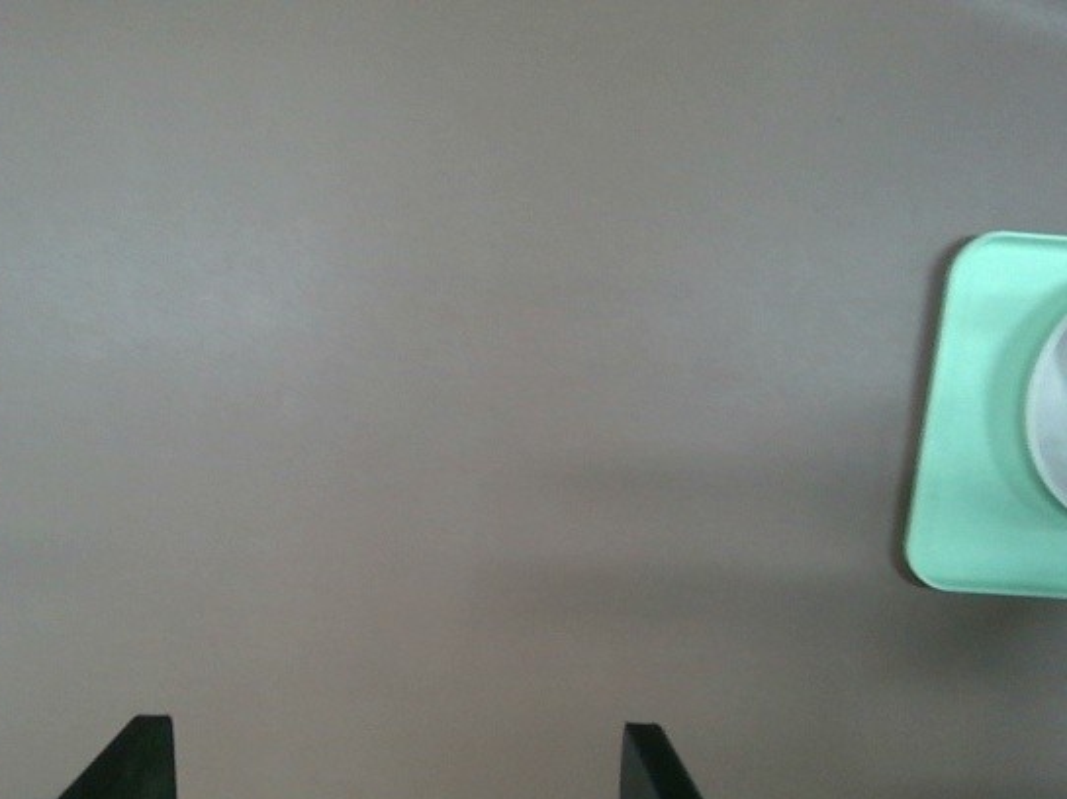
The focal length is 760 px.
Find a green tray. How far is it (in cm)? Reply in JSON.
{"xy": [985, 529], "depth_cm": 57.5}
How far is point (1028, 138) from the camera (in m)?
0.542
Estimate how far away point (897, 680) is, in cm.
59.3
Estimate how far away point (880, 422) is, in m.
0.566
